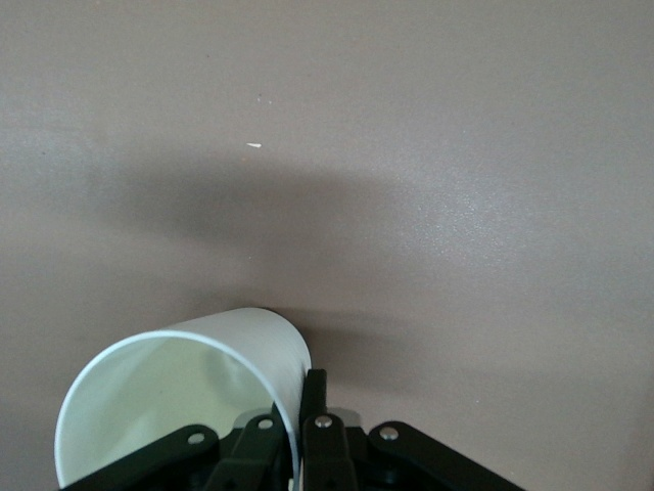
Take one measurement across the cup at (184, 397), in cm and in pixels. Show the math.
Actual size: about 7.4 cm
Edges: (66, 397), (300, 398)
Size in the image = sqrt((300 - 66)^2 + (398 - 397)^2) = 234 px
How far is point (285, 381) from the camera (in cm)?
13.5
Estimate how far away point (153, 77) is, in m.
0.183
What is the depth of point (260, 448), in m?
0.104
